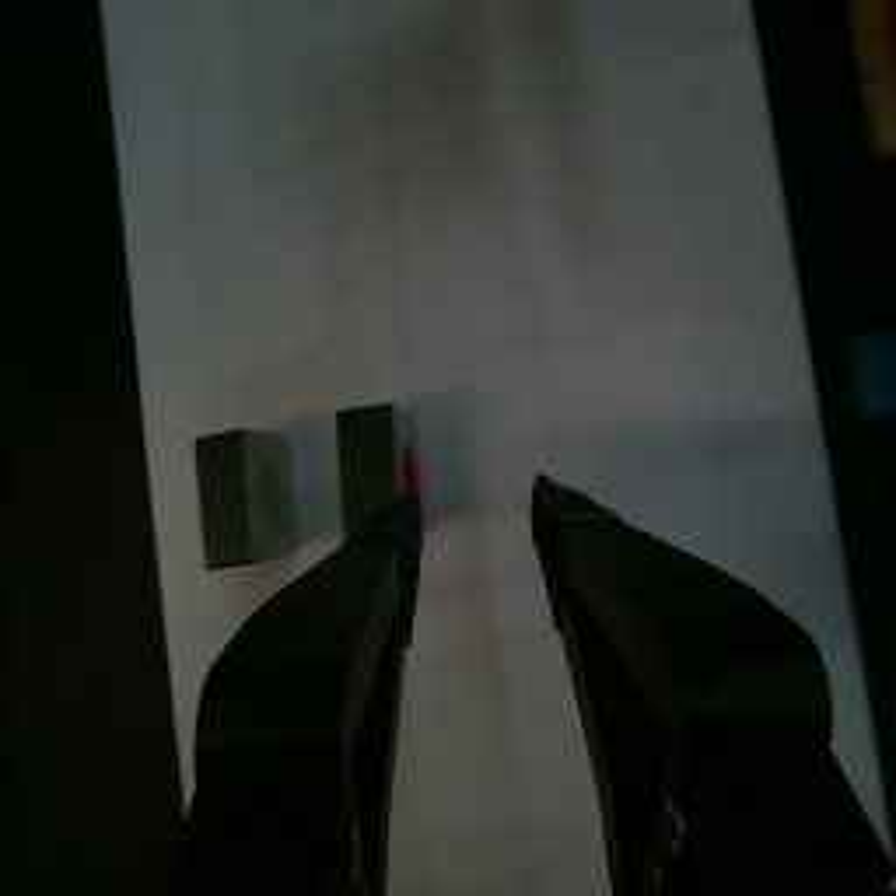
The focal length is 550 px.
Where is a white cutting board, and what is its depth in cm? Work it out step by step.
Location: (530, 211)
Opposite edges: (151, 468), (813, 401)
Size in the image = sqrt((813 - 151)^2 + (468 - 401)^2) = 665 px
Physical size ≈ 27.7 cm
Depth = focal length * physical size / size in the image = 550 * 27.7 / 665 = 22.9 cm
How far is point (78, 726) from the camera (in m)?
0.254
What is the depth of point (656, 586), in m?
0.088
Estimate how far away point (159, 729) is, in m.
0.246
